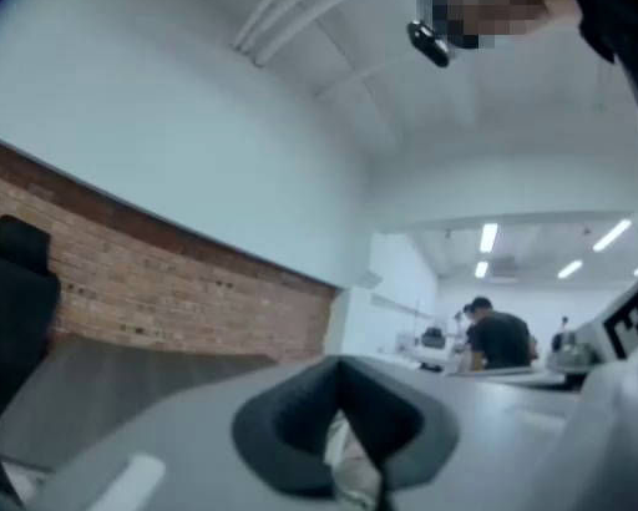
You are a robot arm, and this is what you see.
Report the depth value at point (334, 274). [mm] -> 1643
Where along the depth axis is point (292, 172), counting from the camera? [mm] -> 1330
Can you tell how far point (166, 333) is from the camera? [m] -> 0.813
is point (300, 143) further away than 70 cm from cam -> Yes
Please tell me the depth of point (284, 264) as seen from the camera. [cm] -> 126.2
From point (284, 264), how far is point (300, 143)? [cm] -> 96.8
